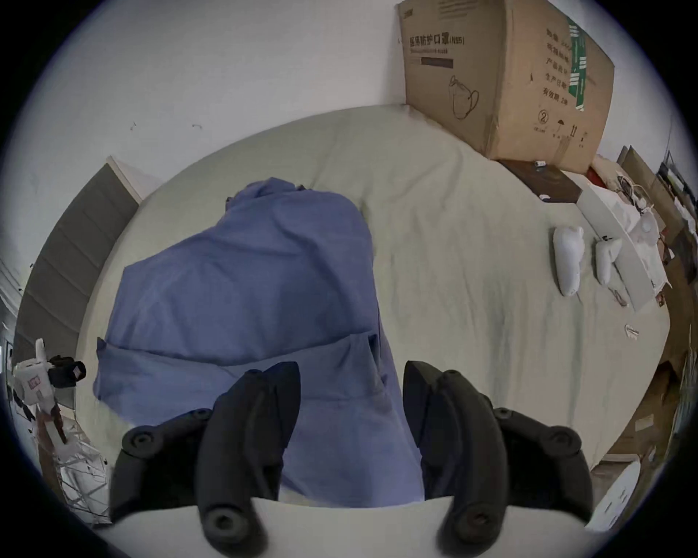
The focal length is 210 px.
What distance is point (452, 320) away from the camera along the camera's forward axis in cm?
19.2

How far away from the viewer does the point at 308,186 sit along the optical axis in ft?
1.15

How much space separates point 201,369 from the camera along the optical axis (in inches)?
7.51

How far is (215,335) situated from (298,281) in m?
0.12

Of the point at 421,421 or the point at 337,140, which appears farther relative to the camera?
the point at 337,140

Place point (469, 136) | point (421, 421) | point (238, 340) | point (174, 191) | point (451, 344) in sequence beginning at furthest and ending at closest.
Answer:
point (174, 191)
point (469, 136)
point (238, 340)
point (451, 344)
point (421, 421)

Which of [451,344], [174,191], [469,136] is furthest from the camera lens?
[174,191]

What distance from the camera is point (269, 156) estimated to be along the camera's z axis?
1.591 feet

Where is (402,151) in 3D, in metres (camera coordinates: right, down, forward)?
(0.115, -0.276, 0.387)

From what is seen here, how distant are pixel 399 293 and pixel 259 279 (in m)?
0.16

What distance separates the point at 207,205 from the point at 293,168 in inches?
8.98

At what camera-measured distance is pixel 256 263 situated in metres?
0.24

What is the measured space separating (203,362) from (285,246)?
0.583ft

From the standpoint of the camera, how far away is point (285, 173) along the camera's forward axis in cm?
40.2

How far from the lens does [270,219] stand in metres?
0.25

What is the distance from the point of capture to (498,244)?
0.758 feet

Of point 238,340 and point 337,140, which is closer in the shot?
point 238,340

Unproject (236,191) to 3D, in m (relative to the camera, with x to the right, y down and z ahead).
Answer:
(-0.259, -0.200, 0.406)

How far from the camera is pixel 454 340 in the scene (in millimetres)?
182

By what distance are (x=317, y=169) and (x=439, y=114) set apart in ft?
1.55

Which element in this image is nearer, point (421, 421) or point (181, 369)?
point (421, 421)

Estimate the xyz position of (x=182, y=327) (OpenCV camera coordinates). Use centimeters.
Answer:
(-22.0, 6.4, 21.3)

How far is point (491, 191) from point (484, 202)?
47 millimetres
